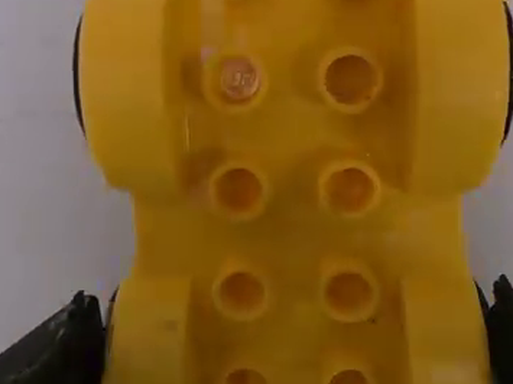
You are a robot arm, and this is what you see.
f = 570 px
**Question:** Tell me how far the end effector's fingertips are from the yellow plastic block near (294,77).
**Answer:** 4.4 centimetres

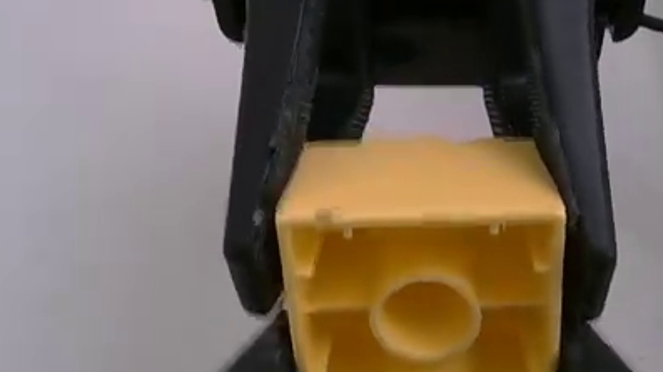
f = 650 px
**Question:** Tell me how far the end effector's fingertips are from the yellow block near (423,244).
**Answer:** 2.6 centimetres

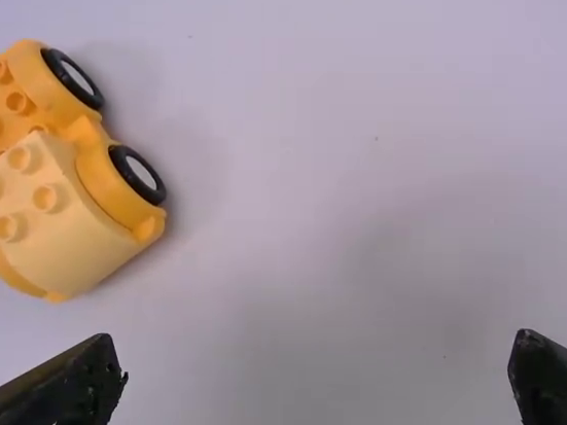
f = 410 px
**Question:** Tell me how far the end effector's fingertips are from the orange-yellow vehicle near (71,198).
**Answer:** 9.4 centimetres

